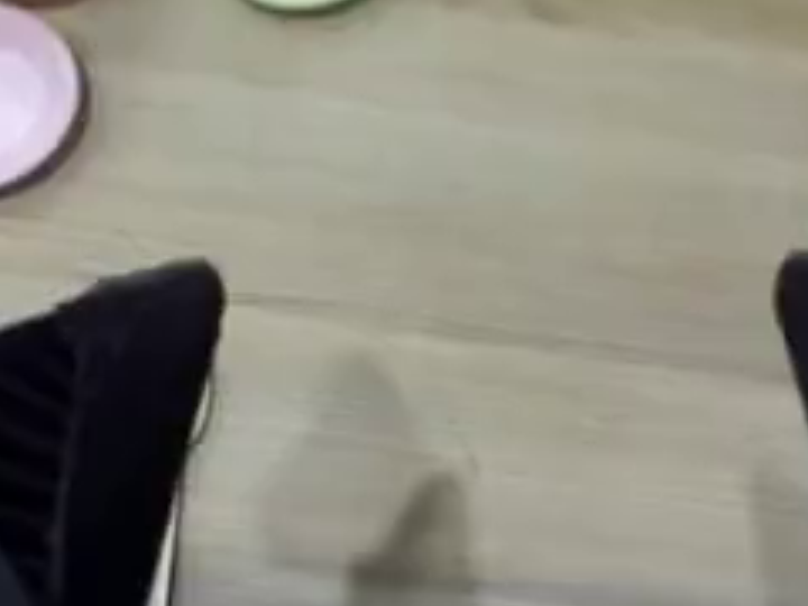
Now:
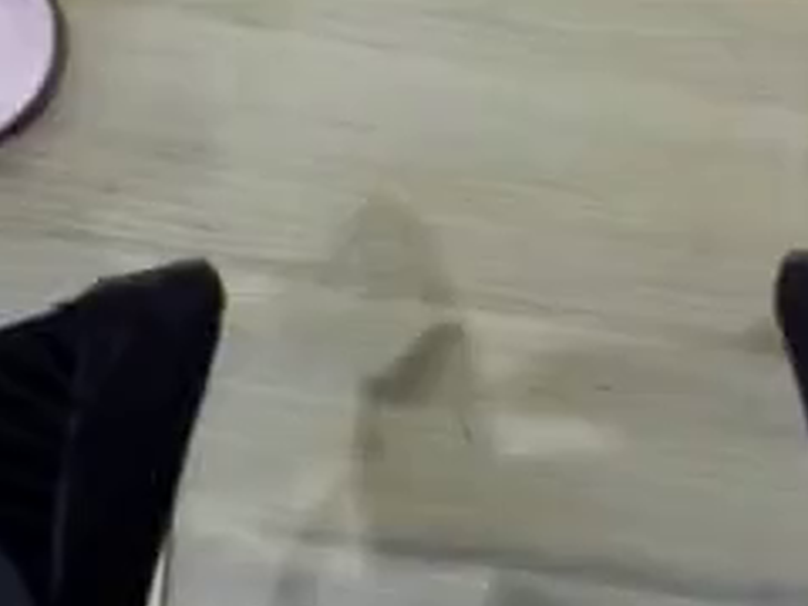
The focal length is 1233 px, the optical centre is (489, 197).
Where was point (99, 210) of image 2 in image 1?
[115, 252]
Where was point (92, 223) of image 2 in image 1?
[105, 265]
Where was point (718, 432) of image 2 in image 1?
[723, 459]
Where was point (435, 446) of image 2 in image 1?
[443, 476]
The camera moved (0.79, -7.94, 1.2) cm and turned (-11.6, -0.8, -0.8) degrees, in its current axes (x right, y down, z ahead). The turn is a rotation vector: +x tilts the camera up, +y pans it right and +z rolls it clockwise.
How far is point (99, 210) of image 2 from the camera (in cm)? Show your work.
Match in image 1: (115, 252)
Lens distortion: small
Corrected for the turn = (115, 252) rotated by (11.6, 0.8, 0.8) degrees = (130, -4)
Shift in y = -4 - 210 = -214 px
Pixels from centre = -4 - 197 = -201 px
Depth = (focal length × move down - pixels from centre × move ahead) / shift = (1233 × (-7.94) - (-201) × 1.2) / (-214) = (-9790.02 - (-241.2)) / (-214) = -9548.82 / (-214) = 44.6 cm
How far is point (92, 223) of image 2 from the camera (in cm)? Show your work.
Match in image 1: (105, 265)
Lens distortion: small
Corrected for the turn = (105, 265) rotated by (11.6, 0.8, 0.8) degrees = (121, 9)
Shift in y = 9 - 223 = -214 px
Pixels from centre = 9 - 197 = -188 px
Depth = (focal length × move down - pixels from centre × move ahead) / shift = (1233 × (-7.94) - (-188) × 1.2) / (-214) = (-9790.02 - (-225.6)) / (-214) = -9564.42 / (-214) = 44.7 cm
